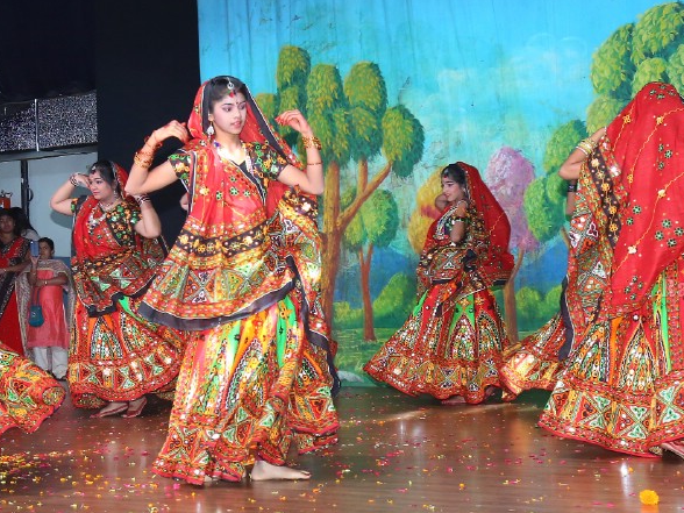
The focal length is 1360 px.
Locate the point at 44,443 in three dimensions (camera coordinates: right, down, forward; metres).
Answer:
(-1.34, 0.85, 6.07)

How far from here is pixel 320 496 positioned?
4482 mm

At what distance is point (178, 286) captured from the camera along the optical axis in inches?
186

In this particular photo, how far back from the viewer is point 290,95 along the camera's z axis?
886 centimetres

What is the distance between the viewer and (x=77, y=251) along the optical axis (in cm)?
722

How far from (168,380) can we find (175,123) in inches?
100

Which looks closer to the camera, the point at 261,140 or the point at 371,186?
the point at 261,140

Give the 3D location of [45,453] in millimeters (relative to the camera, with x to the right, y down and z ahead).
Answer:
(-1268, 843, 5770)

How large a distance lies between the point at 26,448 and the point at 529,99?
12.3 feet

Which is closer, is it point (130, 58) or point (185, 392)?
point (185, 392)

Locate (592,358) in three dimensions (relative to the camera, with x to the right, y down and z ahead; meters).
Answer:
(0.95, 0.39, 5.21)

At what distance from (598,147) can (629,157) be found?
0.48 feet

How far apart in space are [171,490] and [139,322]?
2.49 meters

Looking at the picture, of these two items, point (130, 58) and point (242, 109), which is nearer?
point (242, 109)

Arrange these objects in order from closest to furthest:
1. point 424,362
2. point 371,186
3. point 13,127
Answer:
point 424,362 → point 371,186 → point 13,127

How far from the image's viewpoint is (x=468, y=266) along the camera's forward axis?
7.32 m

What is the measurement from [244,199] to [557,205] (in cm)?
376

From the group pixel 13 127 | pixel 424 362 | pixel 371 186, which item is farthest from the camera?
pixel 13 127

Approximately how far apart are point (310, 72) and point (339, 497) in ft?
15.7

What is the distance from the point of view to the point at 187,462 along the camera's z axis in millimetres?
4689

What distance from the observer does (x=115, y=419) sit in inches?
275

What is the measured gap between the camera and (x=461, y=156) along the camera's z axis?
8.38 meters

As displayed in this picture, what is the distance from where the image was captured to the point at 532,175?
8133 millimetres
